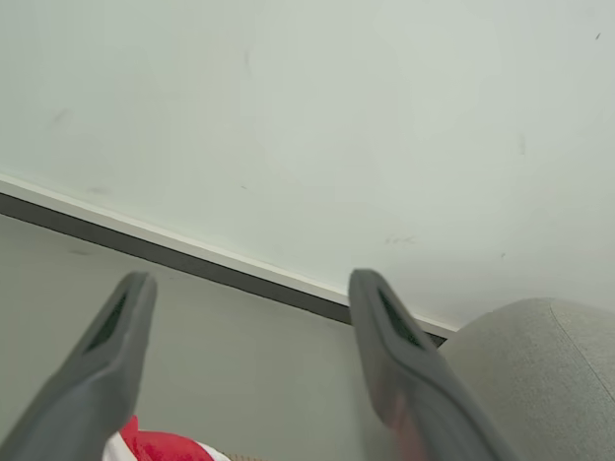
**How far away from the viewer does the surface at (39, 170) sit (millimetres)?**
670

**Tell me which of the surface at (109, 217) and the surface at (6, 336) sits nearer to the lens.**
surface at (6, 336)

**Camera-to-surface at (286, 169) range (millimetres)?**
730

**In this picture, how far from the camera is the surface at (34, 457) (millimetres)?**
60

